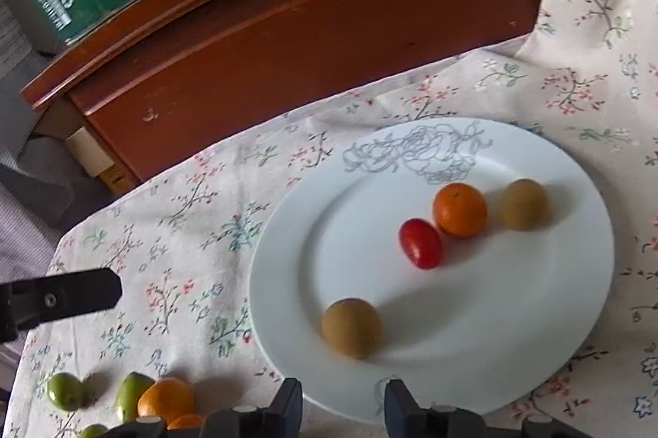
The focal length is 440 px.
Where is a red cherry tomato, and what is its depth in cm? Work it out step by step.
Pixel: (420, 242)
Endpoints: (405, 221), (439, 265)
Apparent span = sqrt((439 - 405)^2 + (265 - 221)^2) = 56 px
Real span ≈ 2.9 cm
Depth = focal length * real span / apparent span = 440 * 2.9 / 56 = 22.8 cm
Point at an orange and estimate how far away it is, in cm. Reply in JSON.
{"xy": [166, 399], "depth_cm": 22.0}
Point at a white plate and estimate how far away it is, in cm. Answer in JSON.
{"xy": [552, 315], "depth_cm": 18.3}
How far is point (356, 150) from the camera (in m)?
0.29
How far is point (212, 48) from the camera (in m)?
0.30
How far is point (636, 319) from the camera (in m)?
0.17
